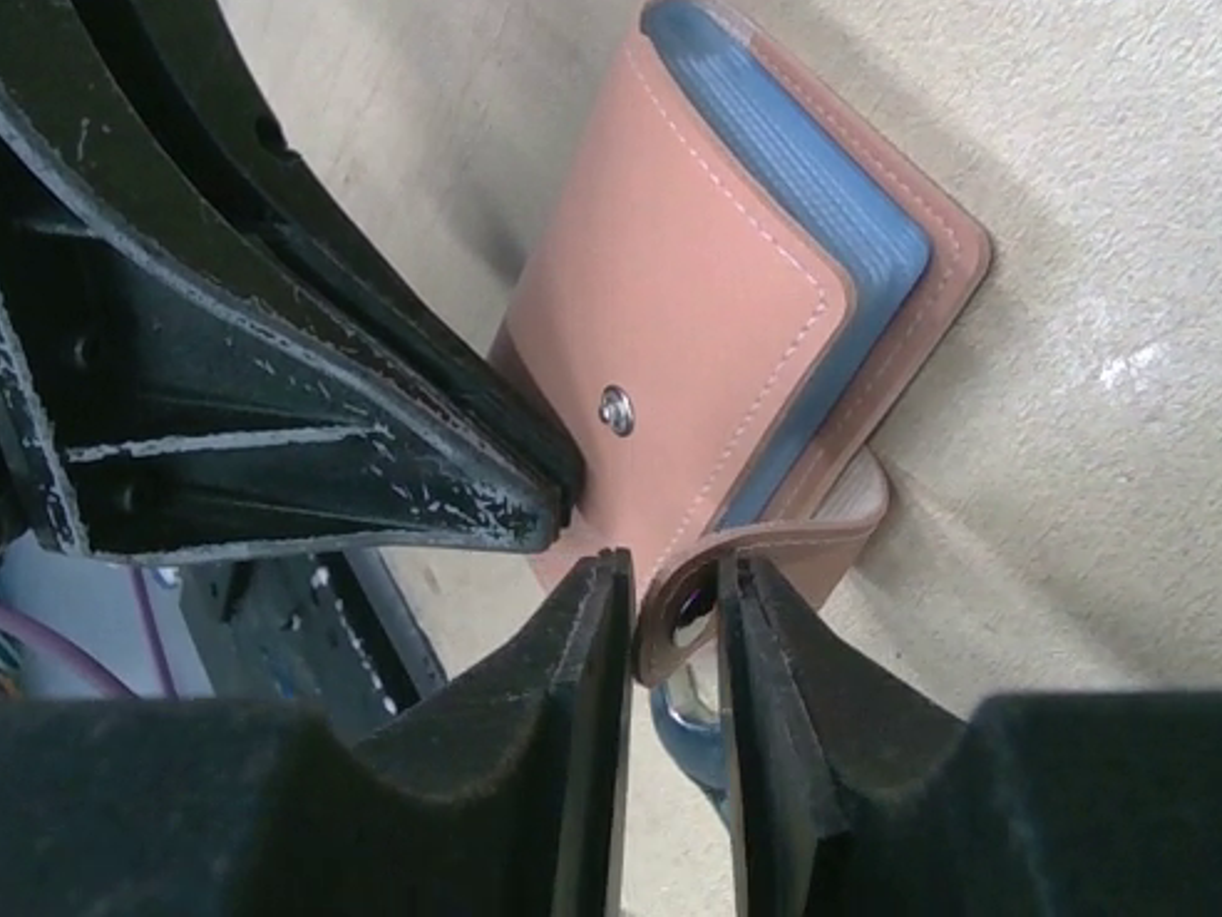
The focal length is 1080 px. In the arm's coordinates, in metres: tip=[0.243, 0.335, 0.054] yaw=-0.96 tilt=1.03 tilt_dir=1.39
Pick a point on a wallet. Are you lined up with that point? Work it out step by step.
Wallet: pixel (753, 272)
Spot straight below the gripper: (828, 554)
Gap right in the image ≈ 0.000 m
Gap up in the image ≈ 0.044 m
Image right, in the arm's axes = (cos(yaw), sin(yaw)) = (cos(-0.96), sin(-0.96)) = (0.574, -0.819)
Image up, in the arm's axes = (-sin(yaw), cos(yaw)) = (0.819, 0.574)
Move = gap right × image right + gap up × image up = 0.000 × (0.574, -0.819) + 0.044 × (0.819, 0.574) = (0.036, 0.025) m
Target = tip + move = (0.243, 0.335) + (0.036, 0.025) = (0.279, 0.360) m
Distance to move = √(0.036² + 0.025²) = 0.044 m
Lined up (within 0.02 m)? 0.044 ≥ 0.02, so no
